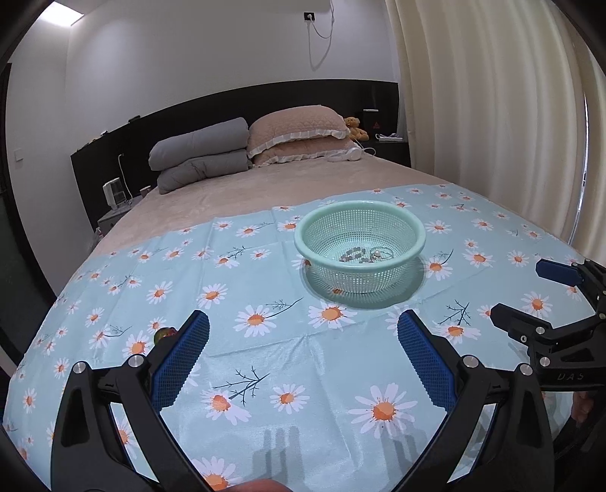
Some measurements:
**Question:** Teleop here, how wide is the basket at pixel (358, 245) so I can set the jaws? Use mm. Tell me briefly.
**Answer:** It measures about 180 millimetres.

